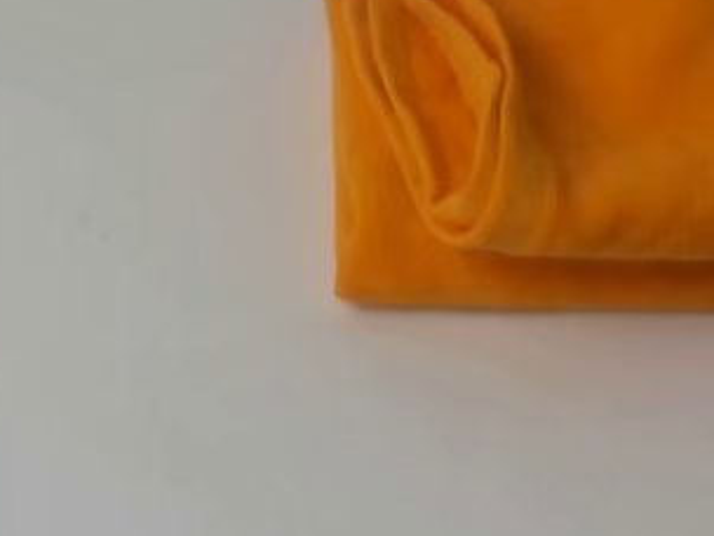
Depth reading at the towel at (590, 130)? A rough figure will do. About 0.51 m from the camera.
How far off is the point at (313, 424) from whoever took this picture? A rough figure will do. Approximately 0.49 m.
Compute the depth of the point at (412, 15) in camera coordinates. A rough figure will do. Maybe 0.54 m.
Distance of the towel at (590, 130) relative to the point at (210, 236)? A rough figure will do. They're about 0.15 m apart.
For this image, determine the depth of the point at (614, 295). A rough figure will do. About 0.52 m from the camera.
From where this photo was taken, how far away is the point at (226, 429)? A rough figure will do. I'd say 0.49 m.
